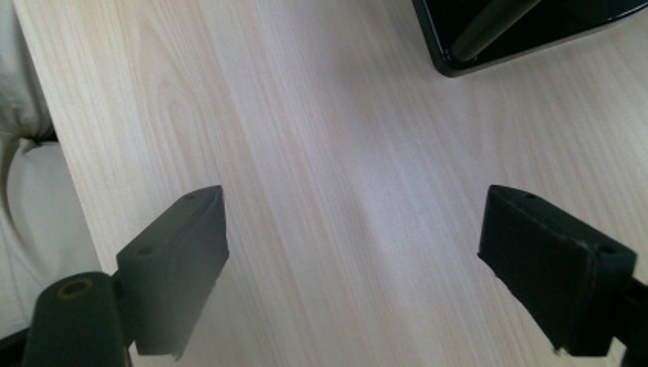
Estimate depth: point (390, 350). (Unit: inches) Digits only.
8.0
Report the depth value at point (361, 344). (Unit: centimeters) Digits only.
20.3
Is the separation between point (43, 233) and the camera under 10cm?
No.
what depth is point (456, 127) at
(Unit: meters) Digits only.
0.205
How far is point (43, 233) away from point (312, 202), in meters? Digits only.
0.246
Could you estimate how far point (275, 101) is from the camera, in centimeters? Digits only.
20.5
